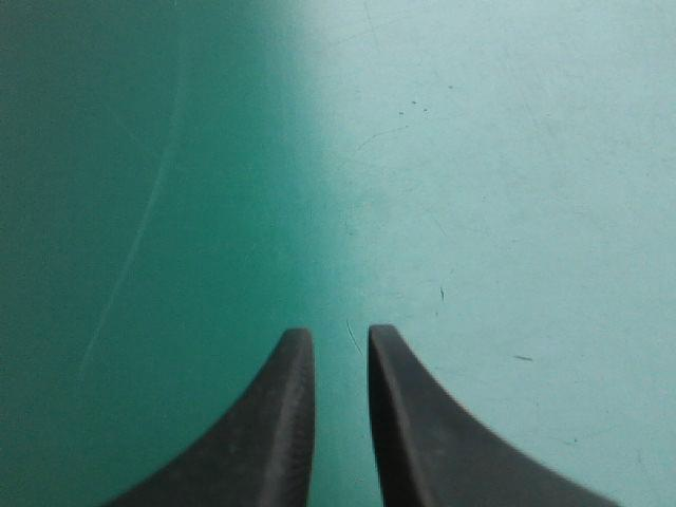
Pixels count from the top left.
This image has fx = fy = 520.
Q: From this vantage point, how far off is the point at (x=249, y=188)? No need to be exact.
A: 32 cm
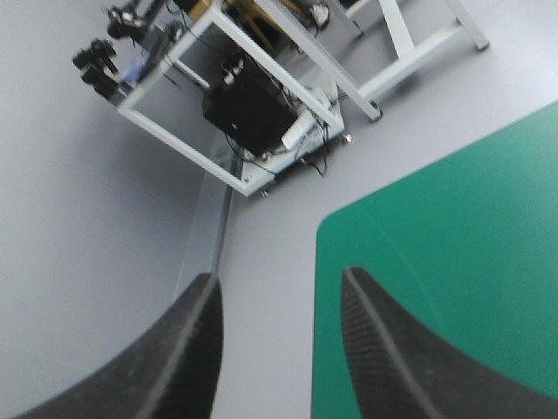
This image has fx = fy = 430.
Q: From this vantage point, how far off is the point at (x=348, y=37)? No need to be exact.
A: 290 cm
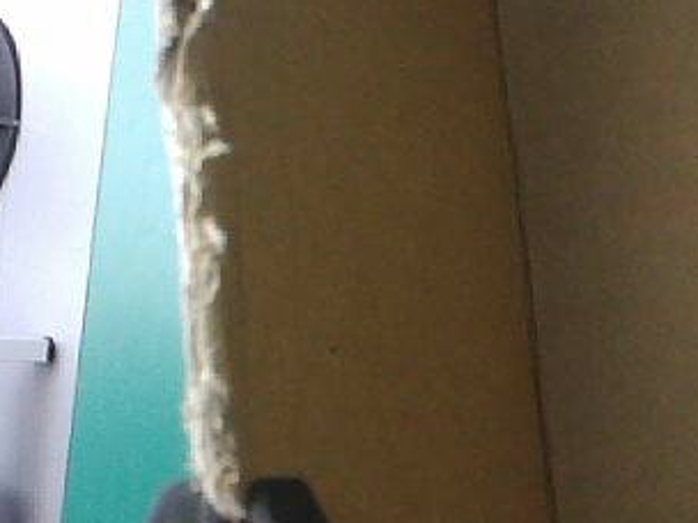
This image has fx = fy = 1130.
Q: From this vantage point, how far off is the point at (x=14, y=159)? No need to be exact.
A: 231 cm
